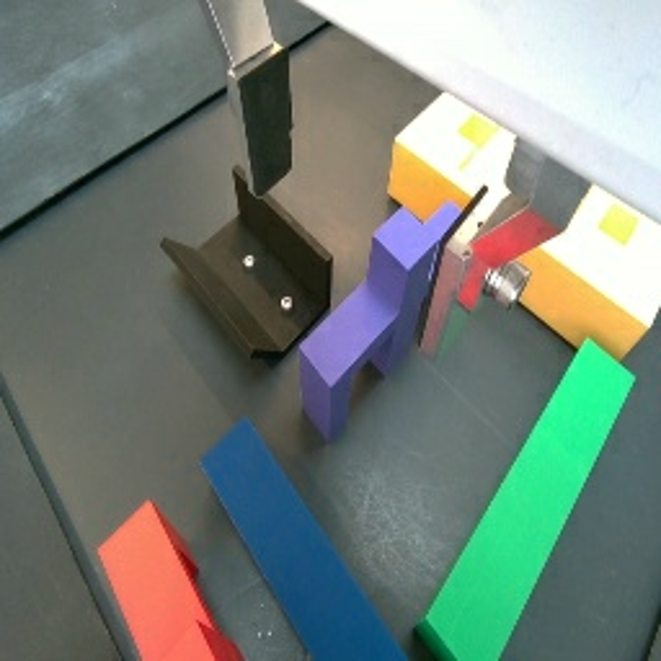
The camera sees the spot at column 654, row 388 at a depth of 32.2cm.
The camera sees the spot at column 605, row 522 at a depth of 27.6cm.
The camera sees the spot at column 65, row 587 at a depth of 24.7cm.
